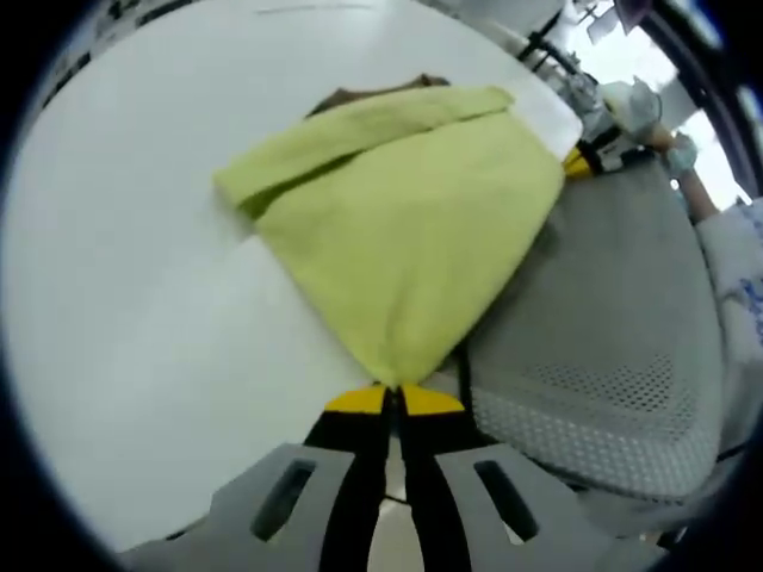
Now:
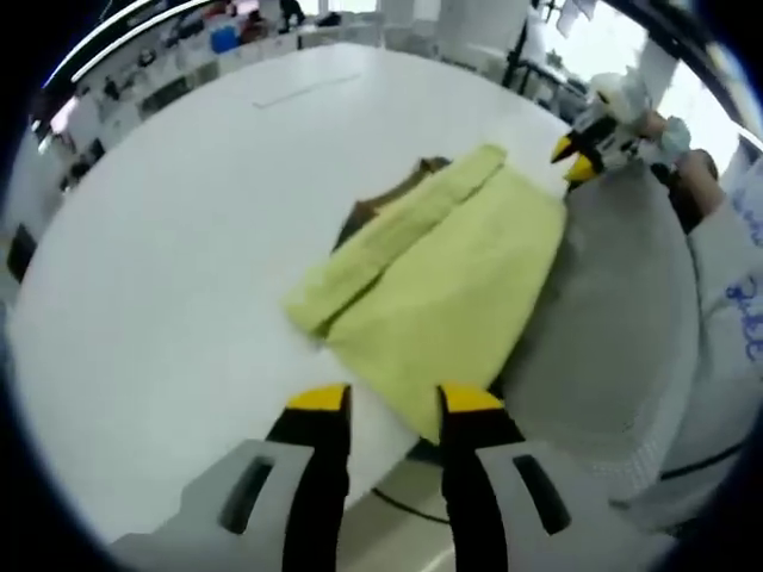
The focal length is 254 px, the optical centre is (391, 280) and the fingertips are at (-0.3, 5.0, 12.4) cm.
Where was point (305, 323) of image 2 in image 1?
[233, 193]
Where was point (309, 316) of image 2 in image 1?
[240, 184]
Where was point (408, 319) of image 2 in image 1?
[372, 213]
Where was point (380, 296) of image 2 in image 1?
[344, 179]
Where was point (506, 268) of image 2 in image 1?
[502, 194]
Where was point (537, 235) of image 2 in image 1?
[538, 177]
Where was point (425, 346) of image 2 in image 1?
[392, 249]
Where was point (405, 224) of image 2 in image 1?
[393, 117]
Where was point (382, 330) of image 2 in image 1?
[334, 220]
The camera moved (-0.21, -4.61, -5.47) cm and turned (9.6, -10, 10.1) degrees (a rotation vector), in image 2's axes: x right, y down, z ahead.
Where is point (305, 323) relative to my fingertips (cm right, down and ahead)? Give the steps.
In image 1: (233, 193)
Lens distortion: too large to triangulate
Depth ~ 19.1 cm
Right of the camera ~ -6.8 cm
Down from the camera ~ 3.4 cm
From the fingertips = (right, down, depth) - fingertips = (-6.8, 3.4, 19.1) - (-0.3, 5.0, 12.4) = (-6.5, -1.6, 6.7) cm
Is that point where the fingertips would close? no
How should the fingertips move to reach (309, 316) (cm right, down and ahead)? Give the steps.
In image 1: (240, 184)
Lens distortion: too large to triangulate
Depth ~ 19.5 cm
Right of the camera ~ -6.6 cm
Down from the camera ~ 2.9 cm
From the fingertips = (right, down, depth) - fingertips = (-6.6, 2.9, 19.5) - (-0.3, 5.0, 12.4) = (-6.3, -2.1, 7.1) cm
Is that point where the fingertips would close? no
